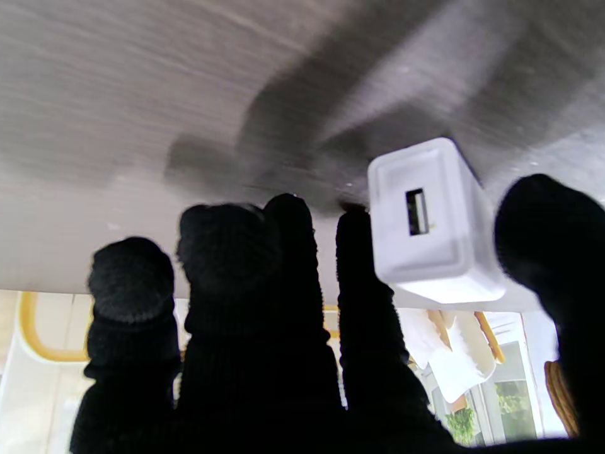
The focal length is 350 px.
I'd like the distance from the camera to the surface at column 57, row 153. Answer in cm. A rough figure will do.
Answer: Roughly 8 cm.
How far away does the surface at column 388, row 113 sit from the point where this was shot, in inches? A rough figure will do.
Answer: Roughly 3 in.
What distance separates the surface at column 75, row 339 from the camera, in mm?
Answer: Roughly 344 mm.
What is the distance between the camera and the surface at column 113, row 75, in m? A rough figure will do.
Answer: Roughly 0.06 m.
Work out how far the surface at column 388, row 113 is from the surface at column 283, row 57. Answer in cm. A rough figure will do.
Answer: Roughly 3 cm.
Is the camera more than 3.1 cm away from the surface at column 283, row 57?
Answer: Yes.
